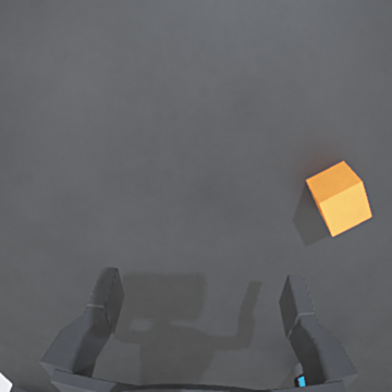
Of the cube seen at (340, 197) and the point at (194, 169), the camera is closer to the cube seen at (340, 197).
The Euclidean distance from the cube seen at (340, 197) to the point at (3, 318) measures 15 inches.
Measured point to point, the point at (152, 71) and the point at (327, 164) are 4 inches apart.
